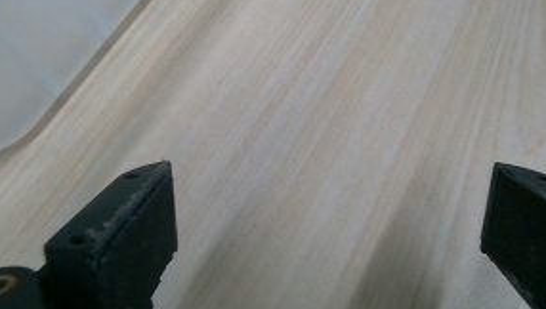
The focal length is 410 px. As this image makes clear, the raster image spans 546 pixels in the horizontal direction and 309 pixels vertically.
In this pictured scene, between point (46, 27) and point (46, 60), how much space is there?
0.034 ft

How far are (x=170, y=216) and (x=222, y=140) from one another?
0.156 feet

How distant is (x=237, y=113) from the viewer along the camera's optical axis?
0.14 metres

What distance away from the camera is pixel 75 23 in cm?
13.0

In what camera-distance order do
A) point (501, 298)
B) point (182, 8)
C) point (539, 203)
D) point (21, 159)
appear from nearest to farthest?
point (539, 203), point (501, 298), point (21, 159), point (182, 8)

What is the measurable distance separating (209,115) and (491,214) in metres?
0.09

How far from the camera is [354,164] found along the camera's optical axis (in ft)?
0.43

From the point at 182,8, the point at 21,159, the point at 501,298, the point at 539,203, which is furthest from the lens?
the point at 182,8

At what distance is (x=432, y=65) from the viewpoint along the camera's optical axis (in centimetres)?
14.6

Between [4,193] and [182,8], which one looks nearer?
[4,193]

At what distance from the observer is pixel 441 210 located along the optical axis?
12.3 cm

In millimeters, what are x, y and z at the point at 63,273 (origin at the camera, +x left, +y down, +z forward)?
(31, 18, 63)

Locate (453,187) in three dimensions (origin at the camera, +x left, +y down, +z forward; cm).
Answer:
(-5.6, 1.0, 12.6)

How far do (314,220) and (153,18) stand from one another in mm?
96

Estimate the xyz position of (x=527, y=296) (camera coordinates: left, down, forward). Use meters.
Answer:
(-0.049, 0.027, 0.076)

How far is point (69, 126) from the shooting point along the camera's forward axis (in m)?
0.14

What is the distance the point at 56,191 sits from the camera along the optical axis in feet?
0.42

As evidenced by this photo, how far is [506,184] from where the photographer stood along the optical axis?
8.2cm

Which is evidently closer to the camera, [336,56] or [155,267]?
[155,267]

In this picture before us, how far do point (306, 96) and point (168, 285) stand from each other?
0.07 metres

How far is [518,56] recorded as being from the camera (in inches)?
5.79

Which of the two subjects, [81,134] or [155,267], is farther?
[81,134]

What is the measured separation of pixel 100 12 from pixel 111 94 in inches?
1.05
